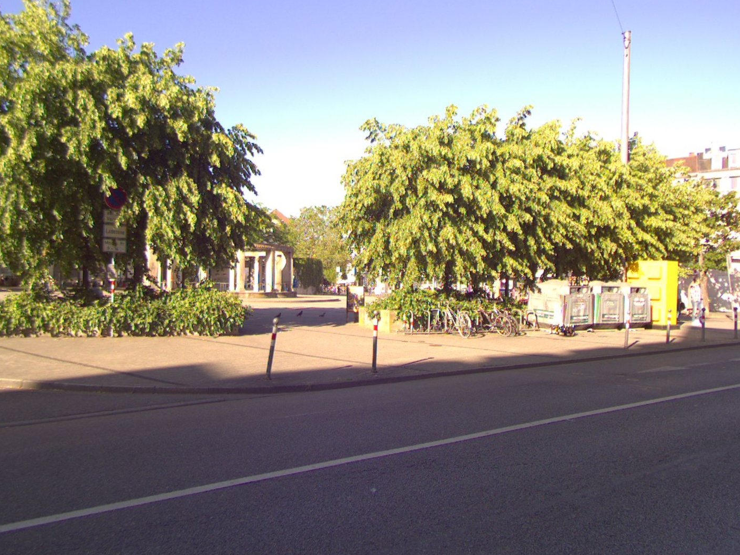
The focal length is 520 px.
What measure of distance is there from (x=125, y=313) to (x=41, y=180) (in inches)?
139

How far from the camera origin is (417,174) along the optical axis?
51.4 ft

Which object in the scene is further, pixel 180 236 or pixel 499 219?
pixel 499 219

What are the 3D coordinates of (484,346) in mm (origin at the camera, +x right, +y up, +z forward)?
(2692, -1571, 12578)

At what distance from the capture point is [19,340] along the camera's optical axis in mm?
11130

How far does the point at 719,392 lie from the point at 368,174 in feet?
35.2

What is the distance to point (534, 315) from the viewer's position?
1789 centimetres

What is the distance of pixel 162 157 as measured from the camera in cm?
1302

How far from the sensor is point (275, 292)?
34474 millimetres

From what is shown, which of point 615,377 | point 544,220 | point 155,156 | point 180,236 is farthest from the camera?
point 544,220

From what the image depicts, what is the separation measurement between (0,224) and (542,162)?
1573 cm

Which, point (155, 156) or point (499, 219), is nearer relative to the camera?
point (155, 156)

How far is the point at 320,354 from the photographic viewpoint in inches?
423

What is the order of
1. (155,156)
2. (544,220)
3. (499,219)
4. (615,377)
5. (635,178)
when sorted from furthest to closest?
(635,178)
(544,220)
(499,219)
(155,156)
(615,377)

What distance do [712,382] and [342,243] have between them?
37.7 feet

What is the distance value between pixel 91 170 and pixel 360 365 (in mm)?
7834

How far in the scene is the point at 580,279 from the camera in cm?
1755

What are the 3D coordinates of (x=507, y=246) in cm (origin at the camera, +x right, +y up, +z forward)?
(468, 103, 1825)

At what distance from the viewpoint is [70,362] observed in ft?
28.5

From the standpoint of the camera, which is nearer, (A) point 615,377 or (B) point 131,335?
(A) point 615,377

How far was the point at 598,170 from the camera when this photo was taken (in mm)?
19410

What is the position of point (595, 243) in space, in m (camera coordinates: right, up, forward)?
(8.67, 1.28, 20.80)

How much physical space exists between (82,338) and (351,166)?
9724 millimetres
